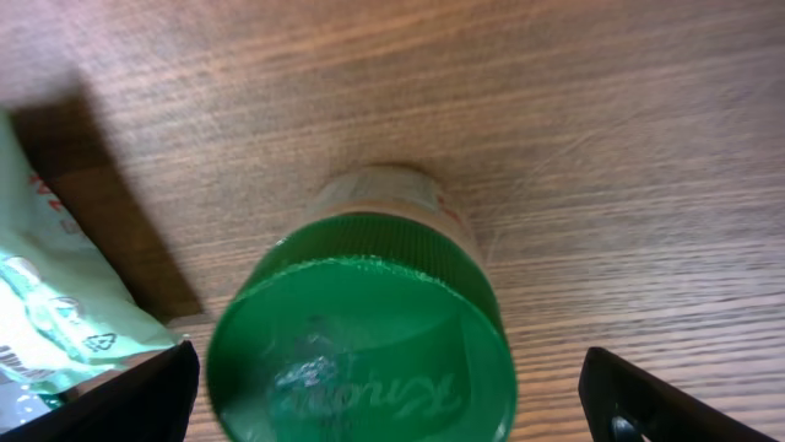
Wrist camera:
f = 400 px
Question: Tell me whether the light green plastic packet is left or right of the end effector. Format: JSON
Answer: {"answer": "left"}

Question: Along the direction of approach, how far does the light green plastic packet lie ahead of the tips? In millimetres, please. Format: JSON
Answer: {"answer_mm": 43}

